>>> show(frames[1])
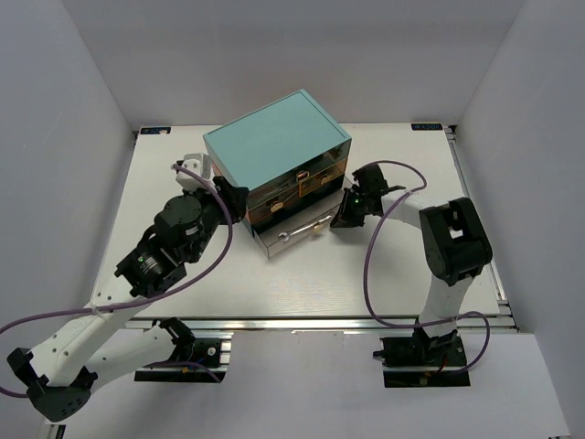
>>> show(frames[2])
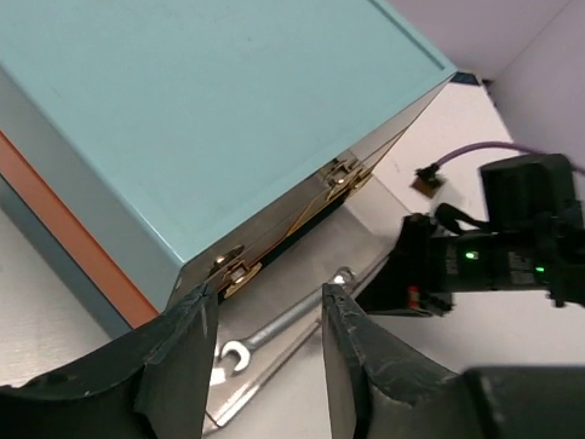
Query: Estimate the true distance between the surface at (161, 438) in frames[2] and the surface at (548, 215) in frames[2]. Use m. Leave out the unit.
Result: 0.391
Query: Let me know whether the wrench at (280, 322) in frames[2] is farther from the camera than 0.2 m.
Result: Yep
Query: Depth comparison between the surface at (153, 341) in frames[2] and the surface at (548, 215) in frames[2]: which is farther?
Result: surface at (548, 215) in frames[2]
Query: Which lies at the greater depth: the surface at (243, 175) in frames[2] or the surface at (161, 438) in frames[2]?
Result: surface at (243, 175) in frames[2]
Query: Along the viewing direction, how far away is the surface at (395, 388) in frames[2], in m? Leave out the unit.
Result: 0.067
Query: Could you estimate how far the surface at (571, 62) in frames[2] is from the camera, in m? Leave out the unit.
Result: 0.812
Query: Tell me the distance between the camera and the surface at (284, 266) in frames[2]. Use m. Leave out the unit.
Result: 0.541
